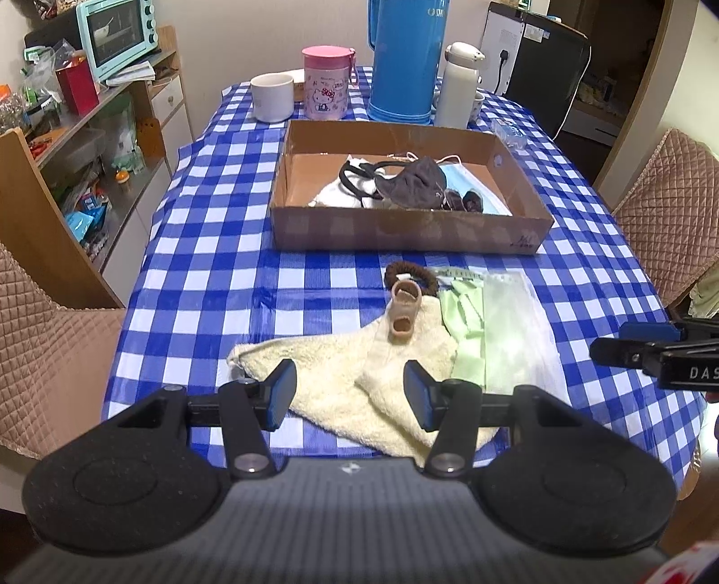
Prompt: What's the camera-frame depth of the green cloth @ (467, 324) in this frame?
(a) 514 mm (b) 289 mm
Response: b

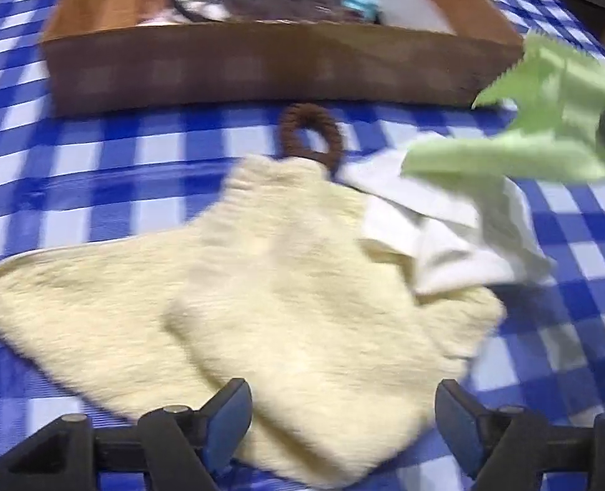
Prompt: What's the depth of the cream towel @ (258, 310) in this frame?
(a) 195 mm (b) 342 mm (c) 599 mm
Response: a

